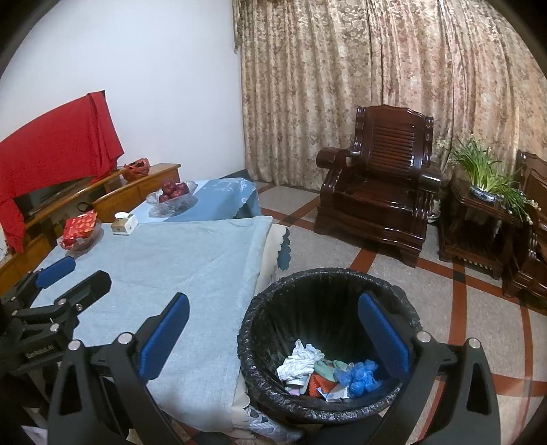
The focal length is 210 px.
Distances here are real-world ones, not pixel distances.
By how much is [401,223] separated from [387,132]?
2.874 feet

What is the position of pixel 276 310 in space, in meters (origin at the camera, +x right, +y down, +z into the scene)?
(0.005, 0.166, 0.434)

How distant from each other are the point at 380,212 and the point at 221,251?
102.7 cm

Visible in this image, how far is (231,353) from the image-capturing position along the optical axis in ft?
1.065

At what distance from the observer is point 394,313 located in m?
0.357

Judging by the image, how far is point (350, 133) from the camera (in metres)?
1.804

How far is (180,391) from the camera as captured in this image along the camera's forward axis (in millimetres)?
259

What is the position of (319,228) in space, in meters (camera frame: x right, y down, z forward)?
(0.351, -0.036, 1.606)

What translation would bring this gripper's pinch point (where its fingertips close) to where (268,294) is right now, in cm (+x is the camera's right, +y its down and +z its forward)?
(-1.1, 8.9, 29.3)

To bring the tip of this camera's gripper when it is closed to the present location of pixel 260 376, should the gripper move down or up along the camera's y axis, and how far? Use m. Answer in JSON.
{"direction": "down", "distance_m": 0.185}

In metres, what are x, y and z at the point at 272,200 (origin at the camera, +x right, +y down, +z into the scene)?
(-0.009, -0.355, 2.221)

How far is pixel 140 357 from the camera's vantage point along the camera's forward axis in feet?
0.201

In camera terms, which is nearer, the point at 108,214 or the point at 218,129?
the point at 108,214

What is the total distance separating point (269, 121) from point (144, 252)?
2.238m

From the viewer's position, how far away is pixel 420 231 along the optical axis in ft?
3.468

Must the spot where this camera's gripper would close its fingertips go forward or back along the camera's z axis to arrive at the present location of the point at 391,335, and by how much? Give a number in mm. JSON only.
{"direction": "back", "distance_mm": 54}

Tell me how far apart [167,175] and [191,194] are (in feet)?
2.959

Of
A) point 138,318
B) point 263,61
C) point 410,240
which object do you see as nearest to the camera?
point 138,318

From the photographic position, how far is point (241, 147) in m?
2.676

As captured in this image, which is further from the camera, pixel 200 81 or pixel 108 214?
pixel 200 81

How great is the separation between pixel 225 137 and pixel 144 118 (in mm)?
1101

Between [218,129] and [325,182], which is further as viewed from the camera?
[218,129]

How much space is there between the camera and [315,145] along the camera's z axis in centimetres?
214.3

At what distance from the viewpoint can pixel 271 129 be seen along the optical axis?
233.3 centimetres

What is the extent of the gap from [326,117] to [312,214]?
1064 mm

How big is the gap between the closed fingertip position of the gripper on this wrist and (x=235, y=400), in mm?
276

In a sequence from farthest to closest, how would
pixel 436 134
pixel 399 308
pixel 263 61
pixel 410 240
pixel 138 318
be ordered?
pixel 263 61 → pixel 436 134 → pixel 410 240 → pixel 138 318 → pixel 399 308
